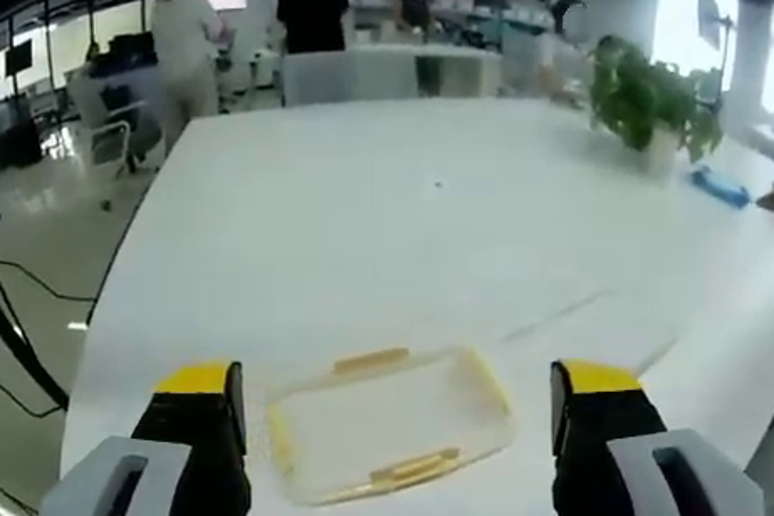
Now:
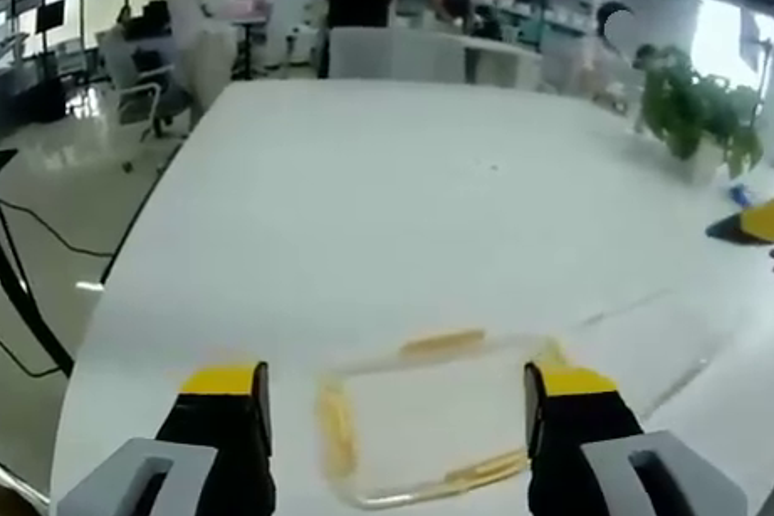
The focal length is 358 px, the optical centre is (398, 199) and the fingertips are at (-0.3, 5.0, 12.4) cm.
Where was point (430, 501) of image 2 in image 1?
[360, 500]
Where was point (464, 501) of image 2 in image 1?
[392, 500]
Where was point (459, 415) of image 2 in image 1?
[387, 424]
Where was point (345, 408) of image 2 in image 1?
[283, 422]
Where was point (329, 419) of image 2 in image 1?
[273, 430]
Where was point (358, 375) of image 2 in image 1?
[298, 393]
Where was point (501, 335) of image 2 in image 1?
[437, 347]
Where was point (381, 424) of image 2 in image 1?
[318, 434]
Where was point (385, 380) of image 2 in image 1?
[321, 396]
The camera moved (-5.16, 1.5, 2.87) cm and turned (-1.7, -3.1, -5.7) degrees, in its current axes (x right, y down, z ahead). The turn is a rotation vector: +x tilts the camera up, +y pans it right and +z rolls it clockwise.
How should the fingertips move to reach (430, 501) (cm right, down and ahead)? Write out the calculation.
In image 1: (360, 500)
Lens distortion: too large to triangulate
Estimated depth ~ 15.2 cm
Right of the camera ~ 1.9 cm
Down from the camera ~ 17.6 cm
From the fingertips = (right, down, depth) - fingertips = (1.9, 17.6, 15.2) - (-0.3, 5.0, 12.4) = (2.2, 12.6, 2.8) cm
Between the fingers? no
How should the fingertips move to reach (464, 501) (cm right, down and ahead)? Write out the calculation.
In image 1: (392, 500)
Lens distortion: too large to triangulate
Estimated depth ~ 15.2 cm
Right of the camera ~ 3.9 cm
Down from the camera ~ 17.9 cm
From the fingertips = (right, down, depth) - fingertips = (3.9, 17.9, 15.2) - (-0.3, 5.0, 12.4) = (4.2, 12.9, 2.8) cm
Between the fingers? no
